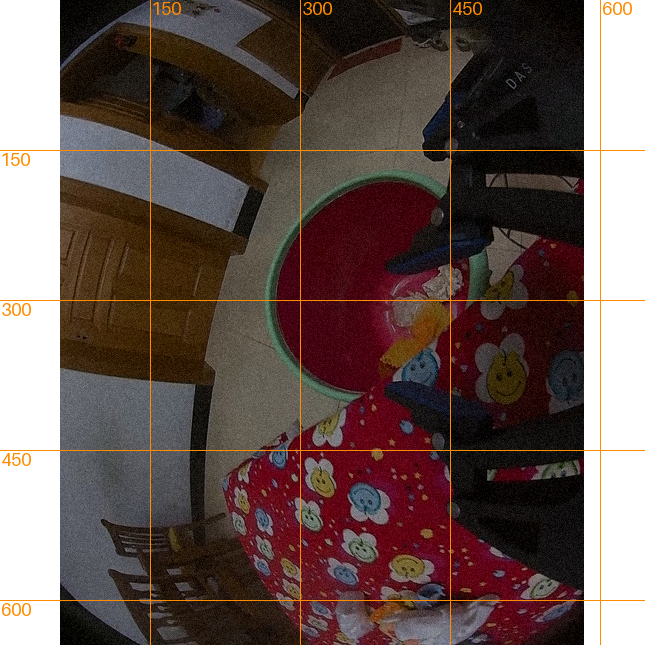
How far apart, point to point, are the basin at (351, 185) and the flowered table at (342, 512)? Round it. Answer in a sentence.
The Euclidean distance from the basin at (351, 185) to the flowered table at (342, 512) measures 0.3 m.
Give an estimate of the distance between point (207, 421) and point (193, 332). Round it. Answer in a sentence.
As the crow flies, point (207, 421) to point (193, 332) is 0.6 m.
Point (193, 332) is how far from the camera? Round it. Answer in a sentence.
Point (193, 332) is at a depth of 1.5 m.
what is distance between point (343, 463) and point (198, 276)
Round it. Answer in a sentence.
Point (198, 276) lies at a distance from point (343, 463) of about 1.6 m.
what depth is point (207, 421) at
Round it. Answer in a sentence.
The image puts point (207, 421) at a depth of 1.5 m.
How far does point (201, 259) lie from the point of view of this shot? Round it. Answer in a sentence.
The depth of point (201, 259) is 1.5 m.
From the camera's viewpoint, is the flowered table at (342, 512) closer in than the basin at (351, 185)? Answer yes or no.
Yes.
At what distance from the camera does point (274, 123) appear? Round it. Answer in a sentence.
Measured from the camera, point (274, 123) is 1.7 m away.
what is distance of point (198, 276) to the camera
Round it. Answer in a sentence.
Point (198, 276) lies at roughly 1.5 m from the camera.
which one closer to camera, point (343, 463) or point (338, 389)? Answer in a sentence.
When point (343, 463) and point (338, 389) are compared by distance to the camera, the closer is point (343, 463).
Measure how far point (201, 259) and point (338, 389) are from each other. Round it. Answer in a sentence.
The real-world distance between point (201, 259) and point (338, 389) is approximately 1.6 m.
